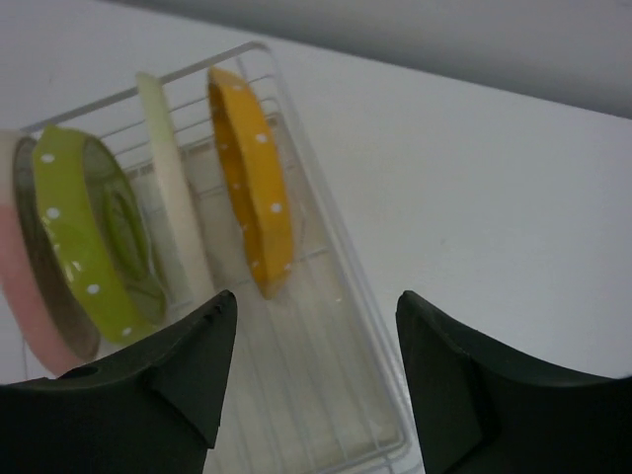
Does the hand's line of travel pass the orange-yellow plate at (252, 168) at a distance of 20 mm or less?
nope
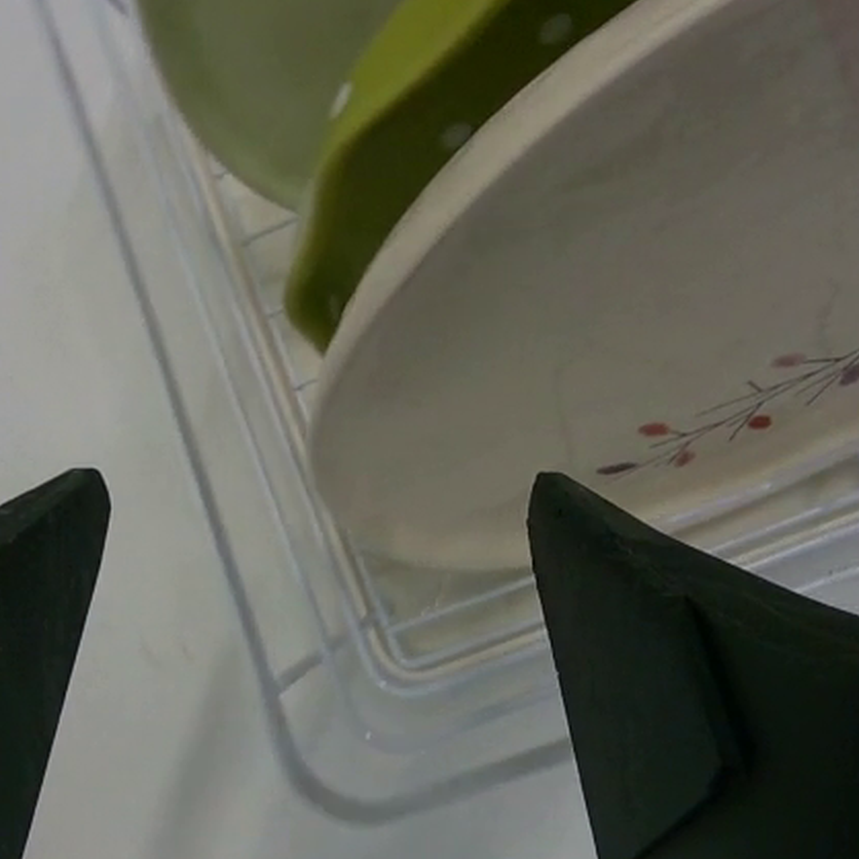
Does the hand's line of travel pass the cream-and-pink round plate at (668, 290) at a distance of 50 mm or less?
nope
